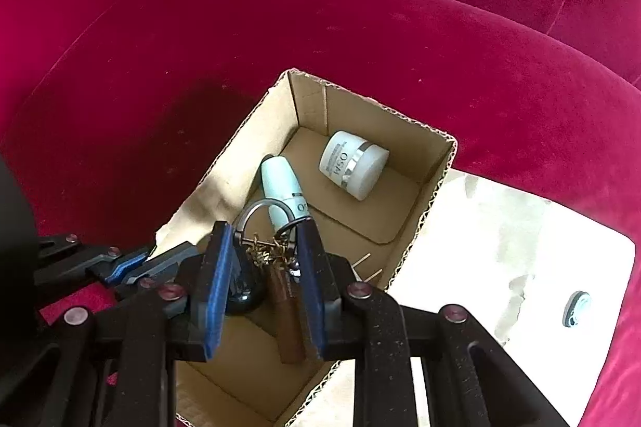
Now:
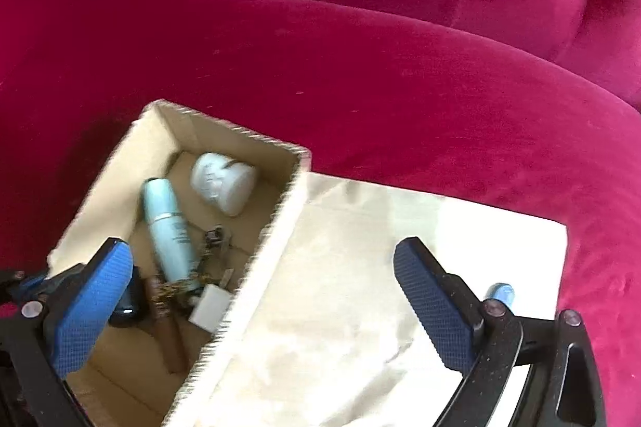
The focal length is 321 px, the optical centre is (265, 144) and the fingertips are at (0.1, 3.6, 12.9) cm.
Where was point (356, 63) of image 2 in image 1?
[470, 59]
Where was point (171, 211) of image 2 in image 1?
[295, 191]
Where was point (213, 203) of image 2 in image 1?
[343, 185]
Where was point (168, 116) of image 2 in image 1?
[297, 87]
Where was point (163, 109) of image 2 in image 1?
[295, 79]
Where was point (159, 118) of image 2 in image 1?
[290, 88]
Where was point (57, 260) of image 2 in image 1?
[164, 237]
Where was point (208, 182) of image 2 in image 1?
[341, 162]
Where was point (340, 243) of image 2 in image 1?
[457, 237]
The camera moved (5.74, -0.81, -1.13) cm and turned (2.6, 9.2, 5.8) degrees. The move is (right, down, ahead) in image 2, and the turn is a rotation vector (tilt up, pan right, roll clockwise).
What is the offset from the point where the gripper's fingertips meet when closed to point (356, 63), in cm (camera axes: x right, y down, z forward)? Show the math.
Same point in image 1: (470, 59)
Lens distortion: too large to triangulate
Depth ≈ 31.1 cm
Right of the camera ≈ 9.3 cm
Down from the camera ≈ -8.3 cm
From the fingertips = (right, down, depth) − fingertips = (9.3, -8.3, 31.1) − (0.1, 3.6, 12.9) = (9.2, -11.9, 18.2) cm
Between the fingers? no
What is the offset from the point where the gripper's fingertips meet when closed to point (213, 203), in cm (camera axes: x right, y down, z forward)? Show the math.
Same point in image 1: (343, 185)
Lens distortion: small
Corrected for the turn = (343, 185) rotated by (-2.6, -9.2, -5.8) degrees = (295, 193)
Disparity in x = 295 − 213 = 82 px
Pixels from centre = 295 − 265 = 30 px
Depth = (focal length × move right − pixels from centre × move ahead) / disparity = (321 × 5.74 − 30 × (-1.13)) / 82 = (1842.54 − (-33.9)) / 82 = 1876.44 / 82 = 22.9 cm
Right of the camera = (x − centre x) × depth / focal length = (213 − 265) × 22.9 / 321 = -3.7 cm
Down from the camera = (y − centre y) × depth / focal length = (203 − 144) × 22.9 / 321 = 4.2 cm
From the fingertips = (right, down, depth) − fingertips = (-3.7, 4.2, 22.9) − (0.1, 3.6, 12.9) = (-3.8, 0.6, 10.0) cm
Between the fingers? no
